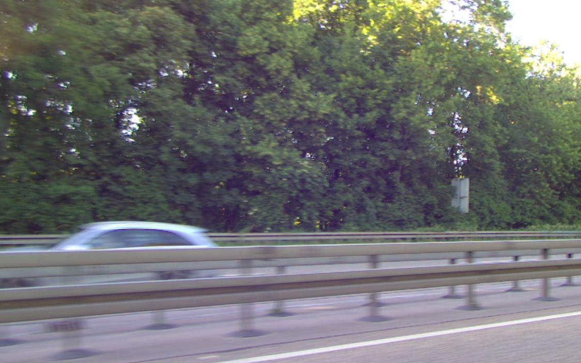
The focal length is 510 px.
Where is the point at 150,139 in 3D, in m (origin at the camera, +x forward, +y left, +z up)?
(23.13, 6.20, 1.80)

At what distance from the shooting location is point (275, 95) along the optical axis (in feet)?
85.4

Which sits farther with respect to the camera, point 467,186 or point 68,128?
point 467,186

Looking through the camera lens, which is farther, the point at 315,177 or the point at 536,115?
the point at 536,115

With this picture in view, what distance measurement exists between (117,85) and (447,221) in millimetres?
18597

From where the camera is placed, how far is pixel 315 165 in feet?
84.7

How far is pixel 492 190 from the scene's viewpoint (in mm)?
32964

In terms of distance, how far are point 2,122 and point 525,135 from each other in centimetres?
3281

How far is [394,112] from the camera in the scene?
26.4 meters

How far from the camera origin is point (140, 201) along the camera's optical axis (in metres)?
22.1

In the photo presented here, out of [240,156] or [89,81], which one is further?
[240,156]

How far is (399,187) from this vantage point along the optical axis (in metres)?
28.5

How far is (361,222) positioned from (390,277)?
20.4 meters

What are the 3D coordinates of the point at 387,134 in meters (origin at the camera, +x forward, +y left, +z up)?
(28.29, -5.40, 2.48)

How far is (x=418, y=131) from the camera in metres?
27.3

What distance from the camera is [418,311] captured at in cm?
740

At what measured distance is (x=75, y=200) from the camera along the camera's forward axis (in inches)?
806

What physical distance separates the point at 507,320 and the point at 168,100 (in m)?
18.7

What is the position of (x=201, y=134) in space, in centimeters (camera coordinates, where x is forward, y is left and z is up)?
(2238, 381, 192)

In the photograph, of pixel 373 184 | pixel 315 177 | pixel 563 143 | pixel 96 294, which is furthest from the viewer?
pixel 563 143

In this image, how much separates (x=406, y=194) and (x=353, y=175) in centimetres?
365

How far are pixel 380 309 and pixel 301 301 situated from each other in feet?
6.48

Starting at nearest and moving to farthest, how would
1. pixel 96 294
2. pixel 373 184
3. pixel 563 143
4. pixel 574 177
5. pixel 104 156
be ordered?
pixel 96 294 → pixel 104 156 → pixel 373 184 → pixel 563 143 → pixel 574 177
